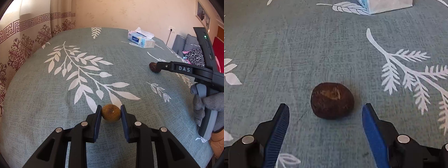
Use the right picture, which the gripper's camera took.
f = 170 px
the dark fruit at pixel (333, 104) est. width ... 0.041 metres
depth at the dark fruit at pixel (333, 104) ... 0.145 metres
